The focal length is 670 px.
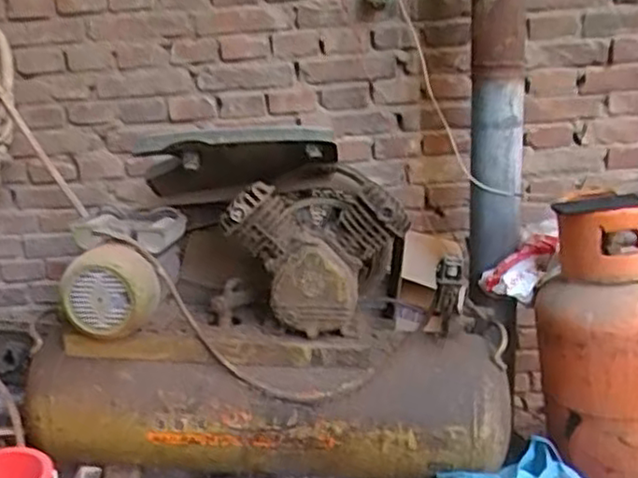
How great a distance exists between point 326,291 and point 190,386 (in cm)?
31.8

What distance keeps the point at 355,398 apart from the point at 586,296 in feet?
1.564

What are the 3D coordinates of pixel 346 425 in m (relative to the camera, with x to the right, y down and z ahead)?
(0.050, 0.346, 1.250)

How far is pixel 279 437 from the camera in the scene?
1265mm

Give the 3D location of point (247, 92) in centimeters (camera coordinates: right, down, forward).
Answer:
(-17.6, -35.8, 165.1)

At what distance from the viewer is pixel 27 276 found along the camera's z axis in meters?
1.794

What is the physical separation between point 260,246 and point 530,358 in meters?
0.849

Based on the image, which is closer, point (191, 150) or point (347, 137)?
point (191, 150)

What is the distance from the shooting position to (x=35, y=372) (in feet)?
4.328

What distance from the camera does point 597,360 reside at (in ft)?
4.028

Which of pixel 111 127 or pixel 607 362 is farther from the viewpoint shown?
pixel 111 127

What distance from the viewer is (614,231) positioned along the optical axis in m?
1.260

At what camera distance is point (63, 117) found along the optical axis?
1.703 metres

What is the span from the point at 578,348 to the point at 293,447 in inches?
22.23

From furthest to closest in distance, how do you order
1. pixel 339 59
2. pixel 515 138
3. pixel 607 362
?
pixel 339 59, pixel 515 138, pixel 607 362

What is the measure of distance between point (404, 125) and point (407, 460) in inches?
30.73

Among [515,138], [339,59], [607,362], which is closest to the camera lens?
[607,362]

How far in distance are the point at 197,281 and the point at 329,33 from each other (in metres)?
0.676

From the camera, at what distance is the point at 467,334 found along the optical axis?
52.76 inches

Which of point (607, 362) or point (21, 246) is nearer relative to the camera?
point (607, 362)

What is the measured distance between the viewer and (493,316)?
1.360m

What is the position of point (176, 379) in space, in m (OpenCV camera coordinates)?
(-0.274, 0.269, 1.289)

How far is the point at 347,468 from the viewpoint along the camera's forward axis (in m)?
1.282
